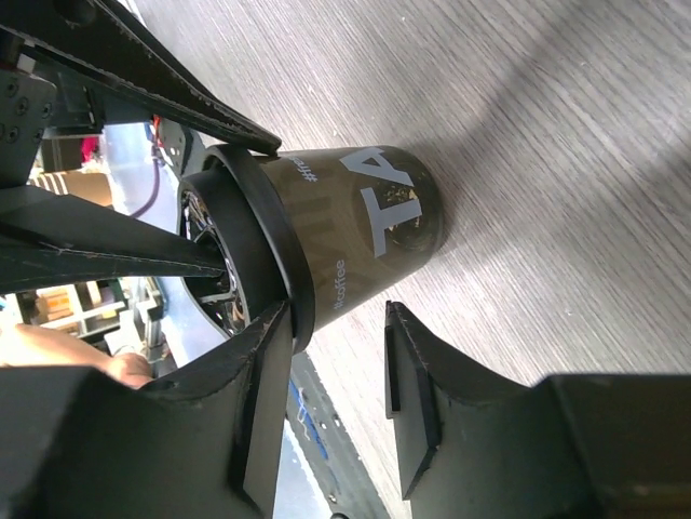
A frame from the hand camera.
Operator: am i right that the surface at (306,438) is further from camera than the surface at (231,385)
(yes/no)
Robot: yes
Operator: Determine whether the surface at (153,117) is positioned farther from the camera than the surface at (623,69). (yes/no)
Robot: yes
Operator: Distance of the surface at (597,28) from the lens?
Robot: about 13 cm
Operator: In this picture, how far from the camera is the surface at (672,123)?
Robot: about 13 cm
Operator: Estimate, in the real 3D scene, the distance from the surface at (153,117) to the surface at (231,385).
Robot: about 50 cm
